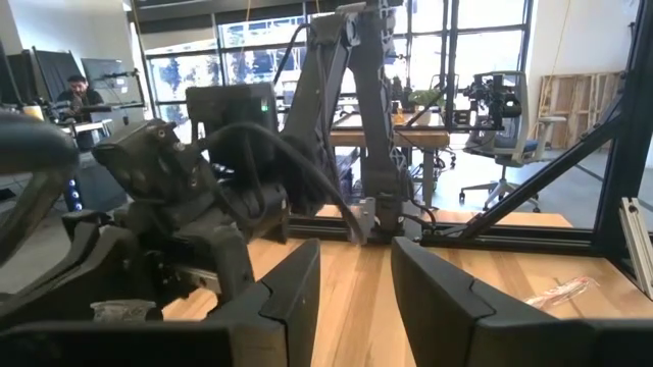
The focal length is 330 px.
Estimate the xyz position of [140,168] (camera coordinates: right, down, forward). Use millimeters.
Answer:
(-112, -11, 195)

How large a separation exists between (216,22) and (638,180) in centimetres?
532.1

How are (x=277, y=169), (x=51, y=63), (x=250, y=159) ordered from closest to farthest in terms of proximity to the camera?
(x=250, y=159)
(x=277, y=169)
(x=51, y=63)

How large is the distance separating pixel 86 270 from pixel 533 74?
4.943m

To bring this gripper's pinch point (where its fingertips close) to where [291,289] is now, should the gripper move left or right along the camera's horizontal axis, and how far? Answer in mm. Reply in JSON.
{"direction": "left", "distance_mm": 18}

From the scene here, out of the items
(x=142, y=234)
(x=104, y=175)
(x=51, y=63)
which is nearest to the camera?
(x=142, y=234)

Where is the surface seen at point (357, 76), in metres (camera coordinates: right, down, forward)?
(0.042, -0.159, 0.478)

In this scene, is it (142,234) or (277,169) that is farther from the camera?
(277,169)

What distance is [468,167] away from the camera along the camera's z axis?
12.412ft

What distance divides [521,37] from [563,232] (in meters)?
4.380

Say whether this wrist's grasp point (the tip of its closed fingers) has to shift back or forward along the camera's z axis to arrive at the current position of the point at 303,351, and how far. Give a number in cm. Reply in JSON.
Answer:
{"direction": "back", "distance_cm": 3.7}

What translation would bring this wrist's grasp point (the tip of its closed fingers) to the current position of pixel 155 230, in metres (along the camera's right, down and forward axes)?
(-0.114, 0.008, 0.088)

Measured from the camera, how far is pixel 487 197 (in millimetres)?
3025

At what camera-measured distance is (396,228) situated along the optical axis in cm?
62.4

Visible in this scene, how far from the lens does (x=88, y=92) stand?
3575 millimetres

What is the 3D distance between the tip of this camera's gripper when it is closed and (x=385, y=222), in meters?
0.525

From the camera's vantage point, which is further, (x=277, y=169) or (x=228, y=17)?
(x=228, y=17)

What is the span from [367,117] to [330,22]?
0.556 feet

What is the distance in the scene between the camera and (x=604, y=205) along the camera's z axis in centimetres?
52.4

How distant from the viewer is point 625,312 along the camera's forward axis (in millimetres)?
420

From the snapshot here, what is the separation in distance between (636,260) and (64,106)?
447.1 centimetres

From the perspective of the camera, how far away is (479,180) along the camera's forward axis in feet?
11.064

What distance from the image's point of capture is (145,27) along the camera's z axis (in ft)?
16.285

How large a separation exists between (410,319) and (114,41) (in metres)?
6.170

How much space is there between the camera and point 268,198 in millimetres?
275

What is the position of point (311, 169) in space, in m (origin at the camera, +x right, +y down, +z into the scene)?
(-0.015, -0.015, 0.294)

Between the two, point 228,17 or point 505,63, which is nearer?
point 505,63
